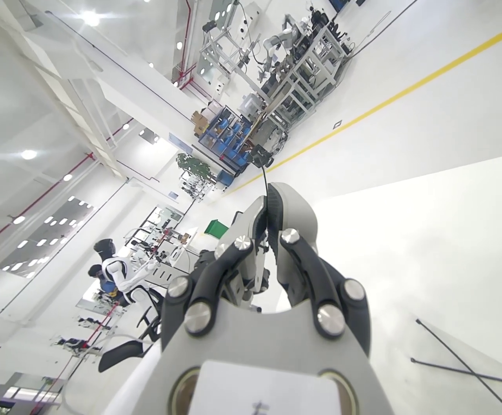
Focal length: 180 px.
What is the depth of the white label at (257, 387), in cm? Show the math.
True size: about 3.6 cm
Edge pixels: (195, 387), (337, 387)
Apparent size = 337 - 195 = 142 px
Depth = focal length * true size / apparent size = 180 * 3.6 / 142 = 4.6 cm
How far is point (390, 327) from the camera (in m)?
0.276
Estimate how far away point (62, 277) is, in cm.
486.4
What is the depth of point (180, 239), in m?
2.658
